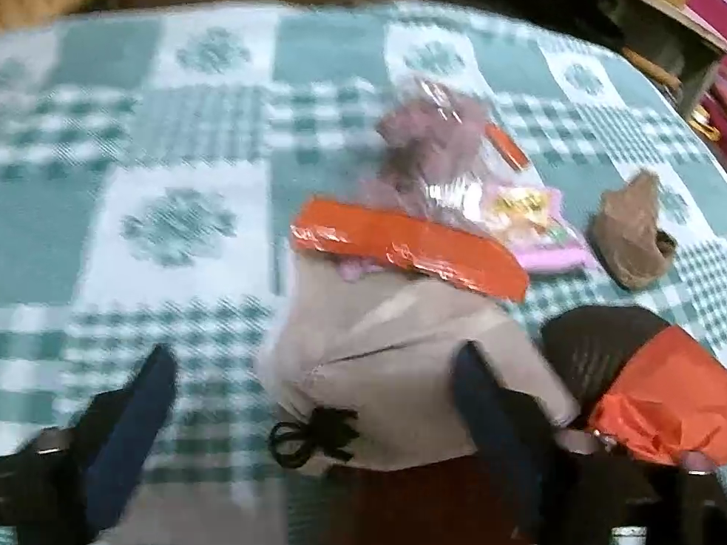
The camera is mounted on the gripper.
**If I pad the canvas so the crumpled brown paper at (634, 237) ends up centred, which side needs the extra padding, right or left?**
right

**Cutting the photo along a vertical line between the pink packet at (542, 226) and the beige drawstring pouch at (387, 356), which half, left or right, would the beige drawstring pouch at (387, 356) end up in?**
left

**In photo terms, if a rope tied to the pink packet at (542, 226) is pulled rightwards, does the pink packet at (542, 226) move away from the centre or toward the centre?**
away from the centre

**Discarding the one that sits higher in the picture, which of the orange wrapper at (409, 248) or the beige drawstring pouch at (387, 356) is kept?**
the beige drawstring pouch

